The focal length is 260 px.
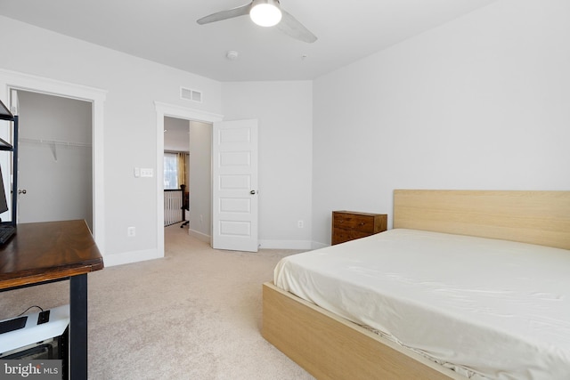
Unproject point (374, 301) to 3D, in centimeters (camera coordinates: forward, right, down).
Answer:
(110, 38, 48)

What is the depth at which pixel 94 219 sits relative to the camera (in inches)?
118

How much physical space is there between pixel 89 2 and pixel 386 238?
11.0 feet

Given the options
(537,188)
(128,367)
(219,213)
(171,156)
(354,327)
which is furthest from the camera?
(171,156)

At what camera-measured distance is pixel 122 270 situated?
295cm

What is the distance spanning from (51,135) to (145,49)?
2.23 metres

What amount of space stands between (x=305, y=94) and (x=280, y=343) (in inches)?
137

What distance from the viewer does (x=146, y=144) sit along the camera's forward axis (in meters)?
3.38

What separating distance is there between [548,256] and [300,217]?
280cm

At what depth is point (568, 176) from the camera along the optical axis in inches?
76.2

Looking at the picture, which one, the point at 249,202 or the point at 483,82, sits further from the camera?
the point at 249,202

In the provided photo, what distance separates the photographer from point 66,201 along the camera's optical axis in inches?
161

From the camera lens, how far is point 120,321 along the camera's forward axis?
6.06 ft

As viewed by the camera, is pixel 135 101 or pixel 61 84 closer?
pixel 61 84

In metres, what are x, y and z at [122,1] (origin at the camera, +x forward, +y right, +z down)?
(2.28, -1.44, -1.68)

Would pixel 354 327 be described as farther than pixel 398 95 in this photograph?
No

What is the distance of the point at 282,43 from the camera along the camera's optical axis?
2.97 meters

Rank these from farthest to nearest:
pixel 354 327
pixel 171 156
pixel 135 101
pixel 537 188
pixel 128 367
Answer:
pixel 171 156 → pixel 135 101 → pixel 537 188 → pixel 128 367 → pixel 354 327

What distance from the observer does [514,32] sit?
7.10 ft

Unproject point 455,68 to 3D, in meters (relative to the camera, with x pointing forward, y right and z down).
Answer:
(2.50, 1.67, -1.18)

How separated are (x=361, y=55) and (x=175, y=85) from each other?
8.35ft

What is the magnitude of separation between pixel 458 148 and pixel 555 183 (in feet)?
2.43

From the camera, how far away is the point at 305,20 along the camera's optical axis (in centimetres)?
254
